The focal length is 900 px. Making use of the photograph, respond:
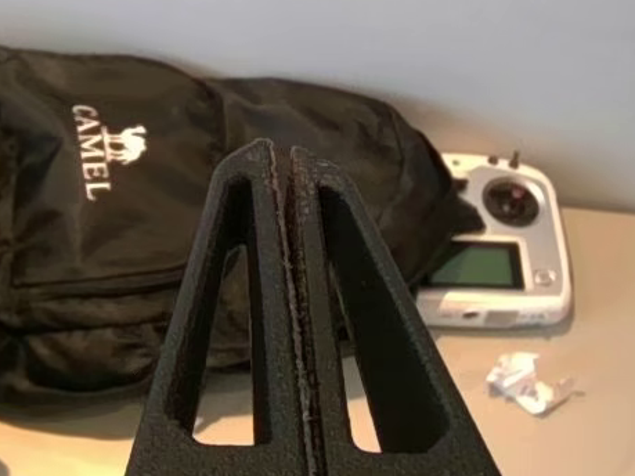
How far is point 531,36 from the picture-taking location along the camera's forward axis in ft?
2.324

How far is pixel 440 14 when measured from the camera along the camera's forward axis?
69.4cm

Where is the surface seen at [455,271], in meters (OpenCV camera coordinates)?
(0.105, 0.026, 0.726)

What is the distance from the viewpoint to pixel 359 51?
724 mm

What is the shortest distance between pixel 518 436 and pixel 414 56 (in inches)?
11.83

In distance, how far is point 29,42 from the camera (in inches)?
28.47

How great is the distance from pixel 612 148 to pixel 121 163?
42.2 centimetres

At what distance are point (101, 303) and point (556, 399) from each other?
351 mm

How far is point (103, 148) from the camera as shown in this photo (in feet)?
2.120

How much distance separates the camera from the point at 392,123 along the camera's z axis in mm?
716

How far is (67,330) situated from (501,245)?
0.351 metres

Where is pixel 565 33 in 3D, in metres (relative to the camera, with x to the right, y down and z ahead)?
(0.186, -0.156, 0.706)

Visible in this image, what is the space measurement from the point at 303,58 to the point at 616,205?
328 millimetres

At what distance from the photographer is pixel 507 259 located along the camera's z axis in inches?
29.07

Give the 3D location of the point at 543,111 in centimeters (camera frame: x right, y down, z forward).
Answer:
(18.3, -10.5, 76.7)

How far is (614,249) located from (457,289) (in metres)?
0.183

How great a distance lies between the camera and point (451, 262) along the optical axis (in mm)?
730

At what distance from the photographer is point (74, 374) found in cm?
60.7
